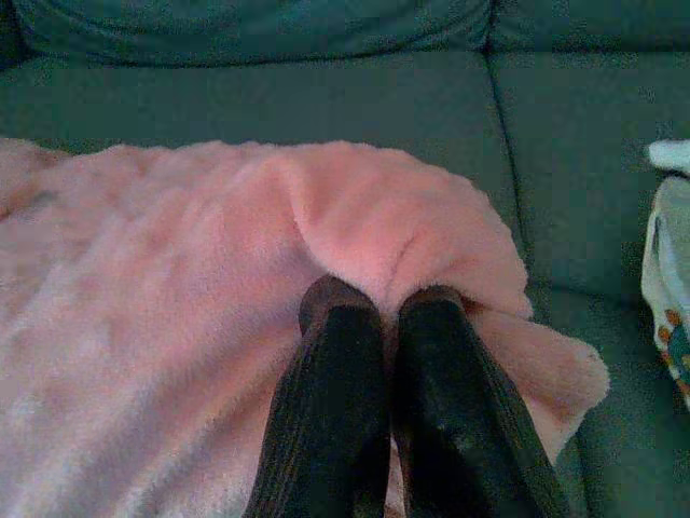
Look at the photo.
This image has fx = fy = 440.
<question>What distance is point (152, 274) from the camera at (cm)?</question>
<answer>10.9 cm</answer>
<question>Tell me the distance between point (557, 229) and point (105, 66). Answer in cm.</question>
<answer>43.9 cm</answer>
<question>what is the distance from camera to point (105, 66) minus the distance to point (557, 229)
Answer in cm.</question>
<answer>15.9 cm</answer>
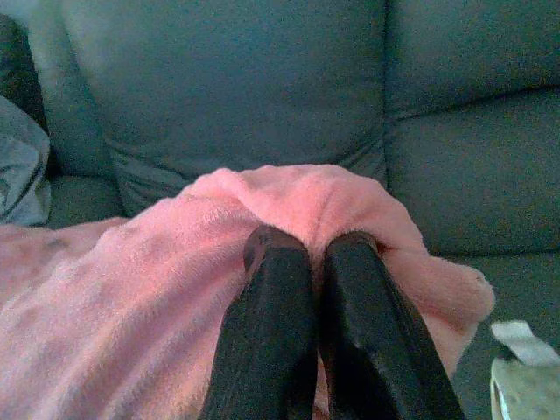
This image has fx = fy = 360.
<question>What distance is point (438, 303) from the camera at (cm)?</question>
<answer>9.8 cm</answer>
<question>Tell me the distance between point (544, 328) and point (248, 318). Answer in cm.</question>
<answer>48.4 cm</answer>
